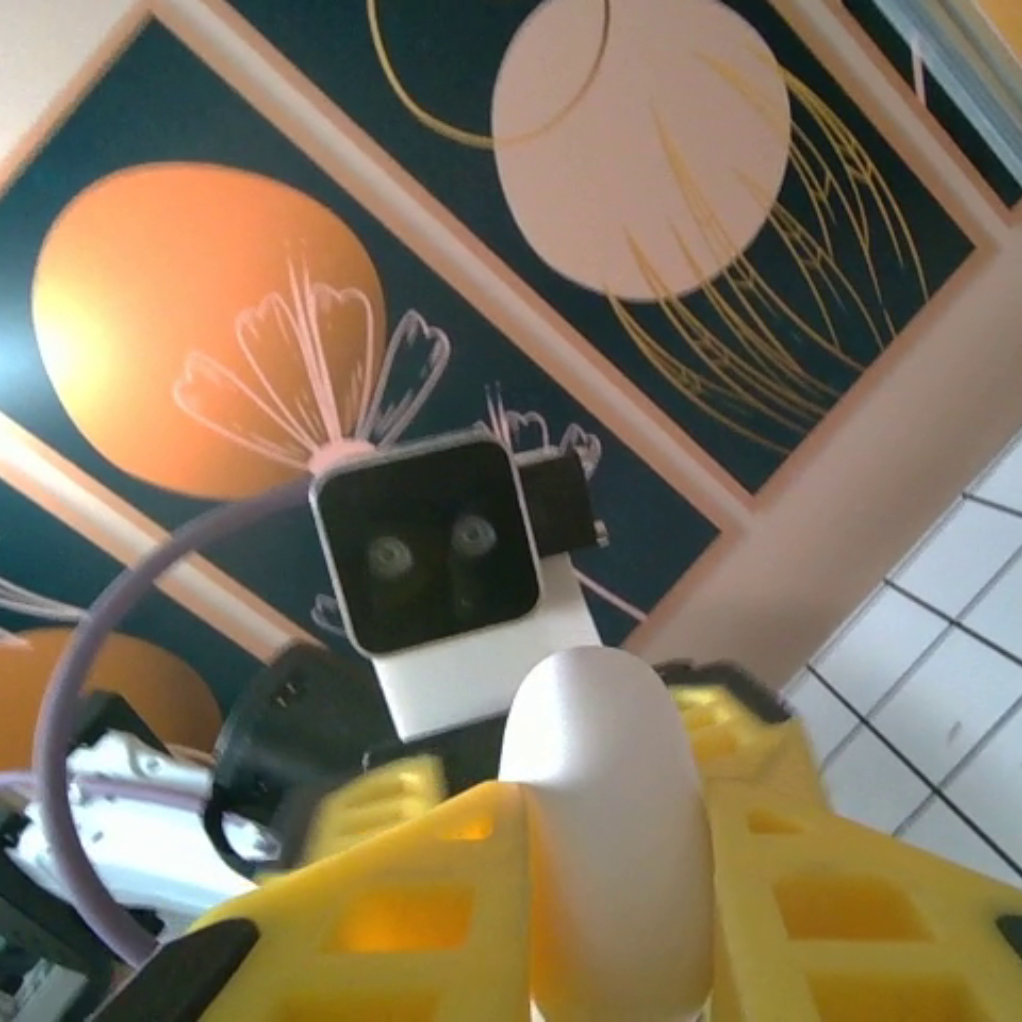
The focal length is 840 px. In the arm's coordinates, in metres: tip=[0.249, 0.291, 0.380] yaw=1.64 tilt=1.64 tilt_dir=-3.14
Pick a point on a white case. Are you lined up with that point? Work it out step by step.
White case: pixel (605, 820)
Going straight down, the gripper lands at: (622, 830)
Gap right in the picture ≈ 0.005 m, ignoring height (the point only appears left of the landing spot because of the viewpoint)
Gap up in the picture ≈ -0.006 m
Picture right, in the arm's axes = (cos(yaw), sin(yaw)) = (cos(1.64), sin(1.64)) = (-0.069, 0.998)
Picture up, in the arm's axes = (-sin(yaw), cos(yaw)) = (-0.998, -0.069)
Move = gap right × picture right + gap up × picture up = 0.005 × (-0.069, 0.998) + (-0.006) × (-0.998, -0.069) = (0.006, 0.005) m
New position = tip + move = (0.249, 0.291) + (0.006, 0.005) = (0.255, 0.296) m
Distance to move = √(0.006² + 0.005²) = 0.008 m
Lined up (within 0.02 m)? 0.008 < 0.02, so yes
